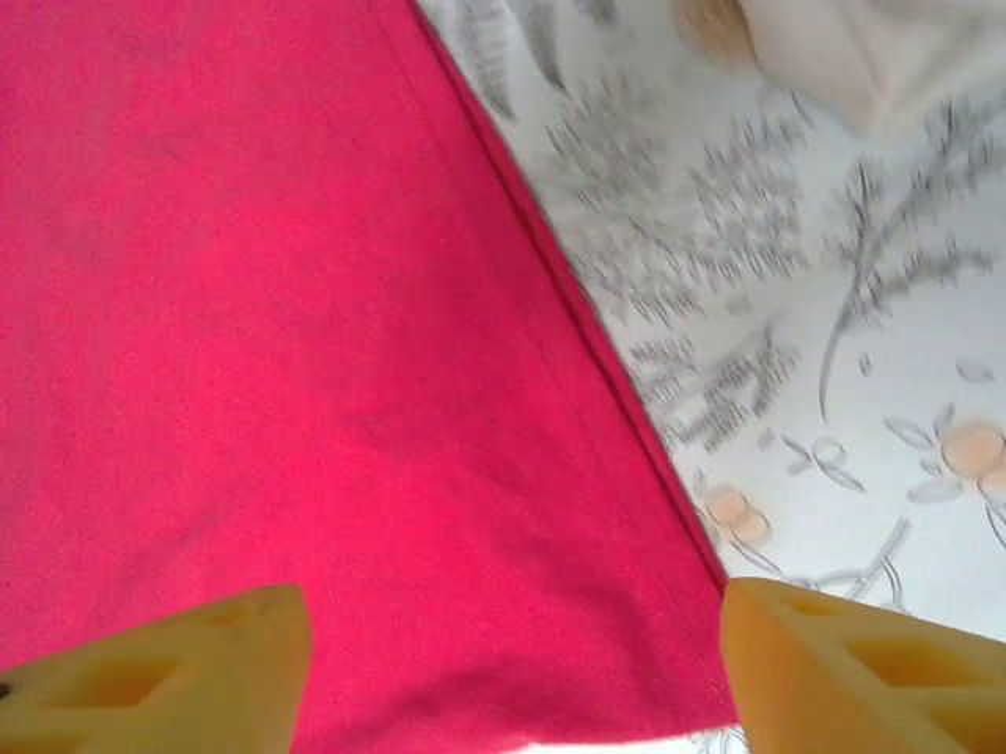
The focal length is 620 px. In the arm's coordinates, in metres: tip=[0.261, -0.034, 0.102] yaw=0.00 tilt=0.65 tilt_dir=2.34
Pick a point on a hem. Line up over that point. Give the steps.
Hem: pixel (626, 429)
Going straight down, the gripper lands at: (660, 503)
Gap right in the picture ≈ -0.009 m
Gap up in the picture ≈ 0.020 m
Picture right, in the arm's axes = (cos(yaw), sin(yaw)) = (cos(0.00), sin(0.00)) = (1.000, 0.000)
Picture up, in the arm's axes = (-sin(yaw), cos(yaw)) = (0.000, 1.000)
Move = gap right * picture right + gap up * picture up = -0.009 * (1.000, 0.000) + 0.020 * (0.000, 1.000) = (-0.009, 0.020) m
New position = tip + move = (0.261, -0.034) + (-0.009, 0.020) = (0.252, -0.014) m
Length of the move = sqrt((-0.009)^2 + 0.020^2) = 0.022 m
Lined up to begin with (within 0.02 m)? 0.022 >= 0.02, so no
